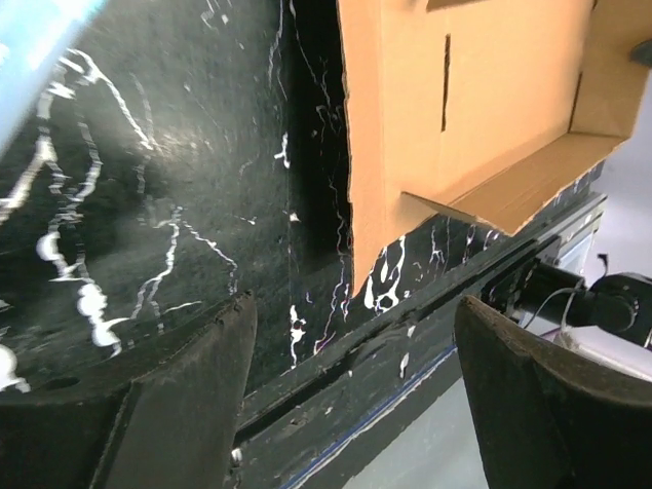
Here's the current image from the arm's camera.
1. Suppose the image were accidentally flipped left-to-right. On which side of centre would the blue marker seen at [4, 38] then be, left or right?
right
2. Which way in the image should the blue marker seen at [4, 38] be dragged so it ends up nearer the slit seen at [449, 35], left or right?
right
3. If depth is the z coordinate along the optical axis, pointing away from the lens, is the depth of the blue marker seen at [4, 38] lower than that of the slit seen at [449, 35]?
yes
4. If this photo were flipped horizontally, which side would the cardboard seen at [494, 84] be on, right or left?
left
